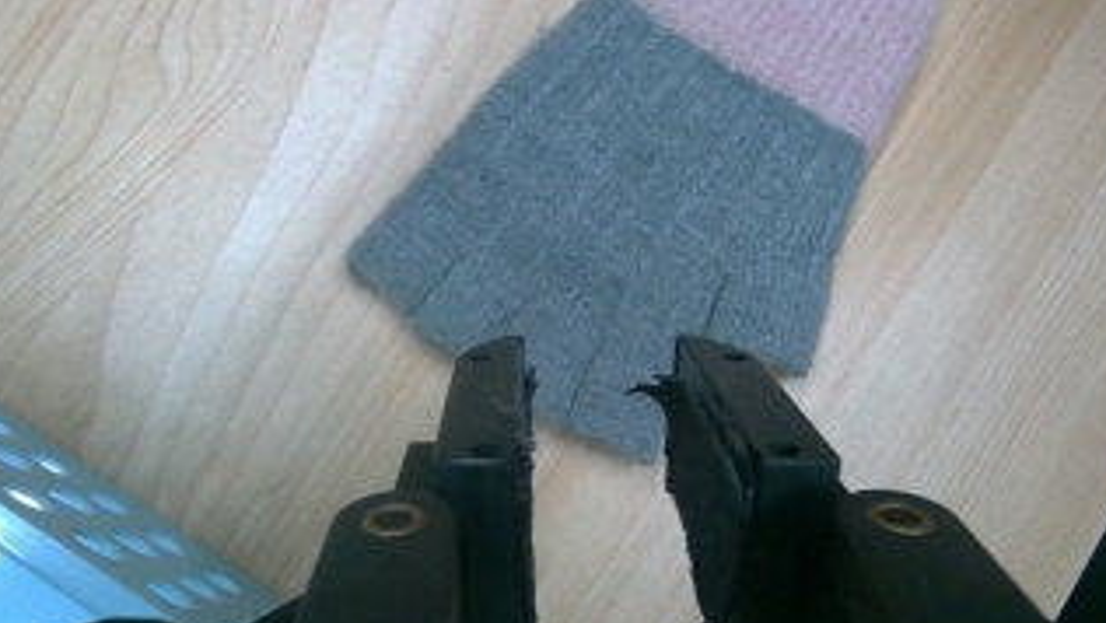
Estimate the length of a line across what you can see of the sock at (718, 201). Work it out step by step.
True span ≈ 10.1 cm
Opposite edges: (541, 44), (823, 294)
Span in pixels = √((823 - 541)² + (294 - 44)²) = 377 px
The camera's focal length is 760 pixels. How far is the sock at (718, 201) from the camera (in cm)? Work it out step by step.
Depth = focal length · true span / span in pixels = 760 · 10.1 / 377 = 20.4 cm
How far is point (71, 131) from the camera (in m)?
0.192
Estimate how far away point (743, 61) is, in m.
0.208
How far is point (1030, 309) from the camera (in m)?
0.212
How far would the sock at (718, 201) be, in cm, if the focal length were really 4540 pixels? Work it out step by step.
Depth = focal length · true span / span in pixels = 4540 · 10.1 / 377 = 121.6 cm
